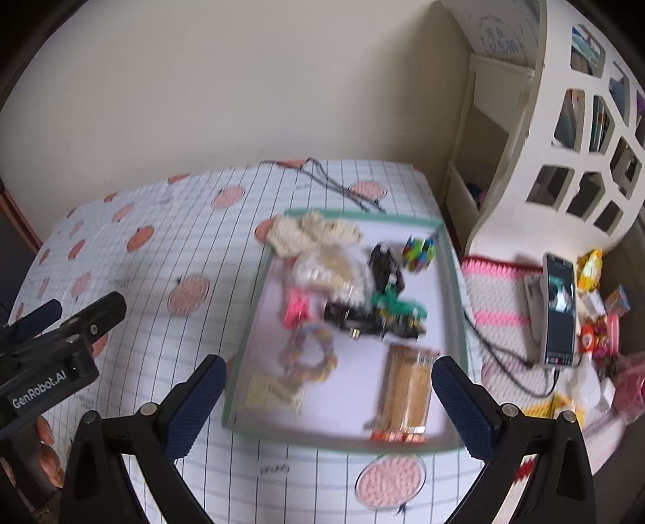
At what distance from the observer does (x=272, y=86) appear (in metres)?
0.381

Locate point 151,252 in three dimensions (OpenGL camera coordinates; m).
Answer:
(-0.317, 0.055, -0.368)

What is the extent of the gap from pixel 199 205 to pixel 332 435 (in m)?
0.456

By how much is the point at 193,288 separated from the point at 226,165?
354 mm

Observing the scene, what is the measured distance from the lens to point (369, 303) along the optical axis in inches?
10.48

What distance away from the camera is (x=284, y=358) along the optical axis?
0.261 m

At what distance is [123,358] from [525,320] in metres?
0.593

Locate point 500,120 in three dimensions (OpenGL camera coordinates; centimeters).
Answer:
(29.5, 27.3, -27.1)

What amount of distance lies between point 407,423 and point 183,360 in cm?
26.7

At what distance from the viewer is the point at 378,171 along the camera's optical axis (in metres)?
0.465

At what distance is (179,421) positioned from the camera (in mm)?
60

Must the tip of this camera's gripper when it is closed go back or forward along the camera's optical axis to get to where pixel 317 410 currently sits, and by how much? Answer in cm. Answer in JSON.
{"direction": "forward", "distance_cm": 10.0}

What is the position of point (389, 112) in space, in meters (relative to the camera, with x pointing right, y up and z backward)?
(0.132, 0.355, -0.417)

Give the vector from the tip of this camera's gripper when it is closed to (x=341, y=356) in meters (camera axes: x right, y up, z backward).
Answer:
(0.016, -0.044, -0.130)

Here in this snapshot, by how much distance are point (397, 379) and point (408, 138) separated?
0.488 metres

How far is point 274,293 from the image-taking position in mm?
304

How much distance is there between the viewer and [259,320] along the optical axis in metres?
0.287

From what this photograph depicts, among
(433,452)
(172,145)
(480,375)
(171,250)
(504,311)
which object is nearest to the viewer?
(433,452)

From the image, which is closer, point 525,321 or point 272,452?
point 272,452

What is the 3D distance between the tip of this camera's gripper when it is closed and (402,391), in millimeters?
131

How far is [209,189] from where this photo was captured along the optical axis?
459 mm

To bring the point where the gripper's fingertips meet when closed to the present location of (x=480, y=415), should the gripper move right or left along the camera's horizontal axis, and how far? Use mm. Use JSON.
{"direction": "right", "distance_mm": 49}

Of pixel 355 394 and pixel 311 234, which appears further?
pixel 311 234

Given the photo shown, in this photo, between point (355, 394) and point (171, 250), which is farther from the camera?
point (171, 250)

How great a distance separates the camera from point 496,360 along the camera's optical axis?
246 millimetres

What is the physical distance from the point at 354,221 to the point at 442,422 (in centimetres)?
28.7

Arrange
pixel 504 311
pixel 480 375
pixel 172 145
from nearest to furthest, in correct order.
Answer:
1. pixel 480 375
2. pixel 504 311
3. pixel 172 145
